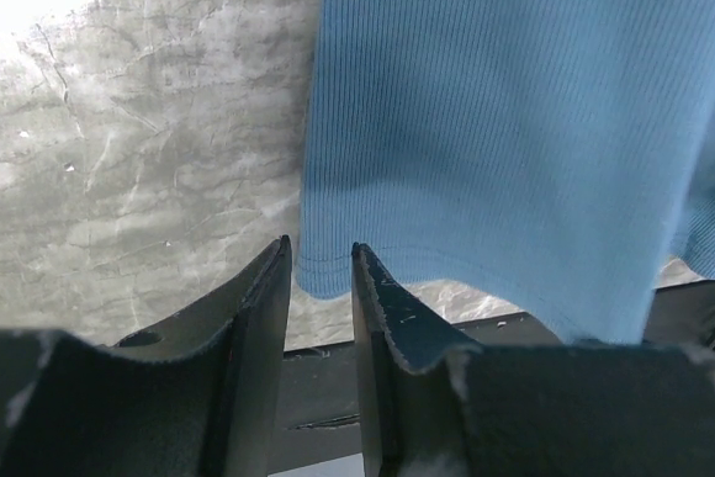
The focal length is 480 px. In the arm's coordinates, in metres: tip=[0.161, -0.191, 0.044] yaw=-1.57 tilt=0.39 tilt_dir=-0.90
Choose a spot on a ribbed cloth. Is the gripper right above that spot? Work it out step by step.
Ribbed cloth: at (523, 110)
Going straight down, the gripper lands at: (298, 194)
Error right in the picture ≈ 0.067 m
Error up in the picture ≈ 0.036 m
Picture right, in the arm's axes = (cos(yaw), sin(yaw)) = (cos(-1.57), sin(-1.57)) = (0.001, -1.000)
Picture up, in the arm's axes = (-sin(yaw), cos(yaw)) = (1.000, 0.001)
Move = error right · picture right + error up · picture up = 0.067 · (0.001, -1.000) + 0.036 · (1.000, 0.001) = (0.036, -0.067) m
Target = tip + move = (0.161, -0.191) + (0.036, -0.067) = (0.197, -0.258) m
Distance to move = √(0.036² + (-0.067)²) = 0.076 m
Lined up (within 0.02 m)? 0.076 ≥ 0.02, so no
